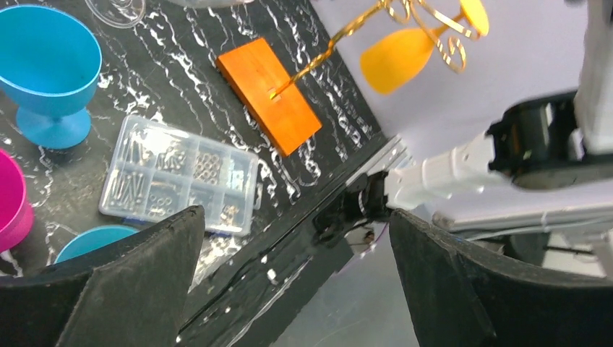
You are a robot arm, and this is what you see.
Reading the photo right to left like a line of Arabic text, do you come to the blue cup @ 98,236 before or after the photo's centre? after
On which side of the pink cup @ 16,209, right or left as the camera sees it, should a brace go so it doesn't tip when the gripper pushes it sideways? left
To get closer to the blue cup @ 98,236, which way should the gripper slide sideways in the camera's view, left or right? left
